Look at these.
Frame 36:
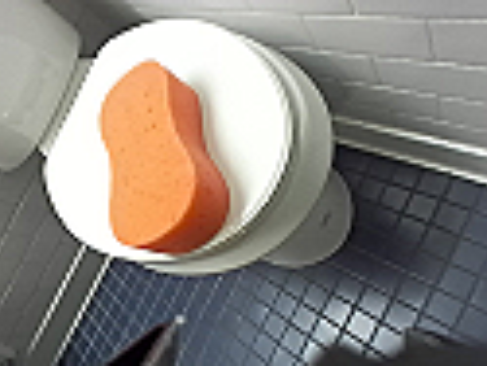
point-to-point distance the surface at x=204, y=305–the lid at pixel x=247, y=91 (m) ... 0.635
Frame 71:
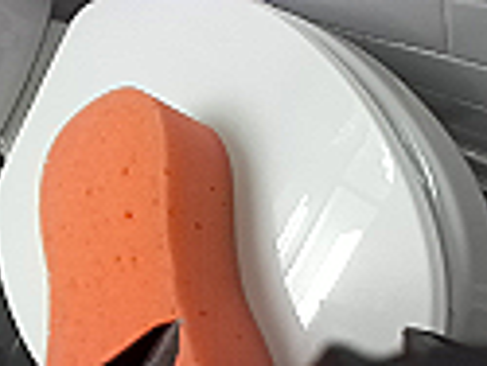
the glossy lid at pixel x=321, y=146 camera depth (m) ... 0.195
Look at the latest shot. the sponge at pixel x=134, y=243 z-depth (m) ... 0.168
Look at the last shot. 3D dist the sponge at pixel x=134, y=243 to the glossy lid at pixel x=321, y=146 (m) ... 0.114
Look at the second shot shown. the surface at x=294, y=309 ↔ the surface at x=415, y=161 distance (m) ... 0.103
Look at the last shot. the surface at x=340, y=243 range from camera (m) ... 0.179
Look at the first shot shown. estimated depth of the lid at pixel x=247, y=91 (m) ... 0.398
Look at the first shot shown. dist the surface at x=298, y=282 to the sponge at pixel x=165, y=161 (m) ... 0.522
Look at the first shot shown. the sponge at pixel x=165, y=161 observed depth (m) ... 0.340
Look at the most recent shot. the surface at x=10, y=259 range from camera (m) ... 0.347
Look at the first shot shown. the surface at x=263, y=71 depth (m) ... 0.394
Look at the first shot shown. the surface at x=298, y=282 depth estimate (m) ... 0.758
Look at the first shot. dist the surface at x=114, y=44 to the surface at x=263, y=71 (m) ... 0.336
